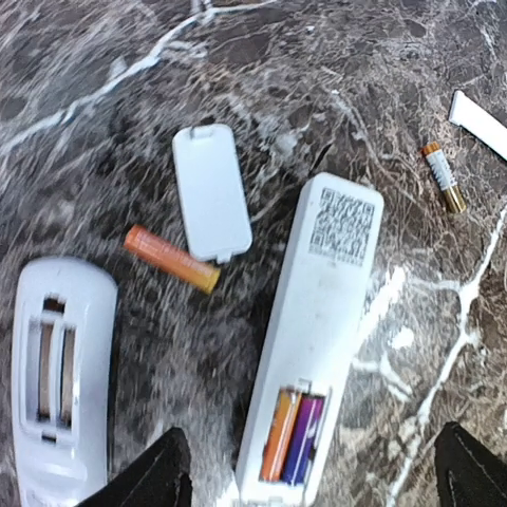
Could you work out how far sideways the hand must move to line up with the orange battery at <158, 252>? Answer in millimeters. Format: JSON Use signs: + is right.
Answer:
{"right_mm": -63}
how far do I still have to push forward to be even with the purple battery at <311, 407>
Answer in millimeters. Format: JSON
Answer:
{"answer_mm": 43}
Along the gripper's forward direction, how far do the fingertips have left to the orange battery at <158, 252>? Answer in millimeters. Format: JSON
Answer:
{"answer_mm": 66}
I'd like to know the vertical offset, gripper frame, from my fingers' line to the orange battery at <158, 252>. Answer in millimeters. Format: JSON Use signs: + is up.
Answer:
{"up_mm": 30}
